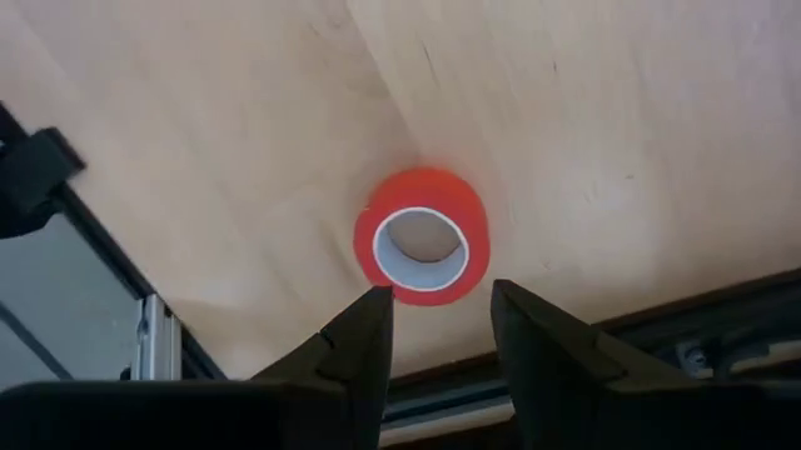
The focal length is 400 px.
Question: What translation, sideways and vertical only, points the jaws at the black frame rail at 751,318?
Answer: Right: 13.7 cm; down: 3.8 cm.

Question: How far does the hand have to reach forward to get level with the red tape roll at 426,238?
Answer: Around 8.4 cm.

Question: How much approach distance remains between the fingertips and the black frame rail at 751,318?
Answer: Around 4.8 cm.

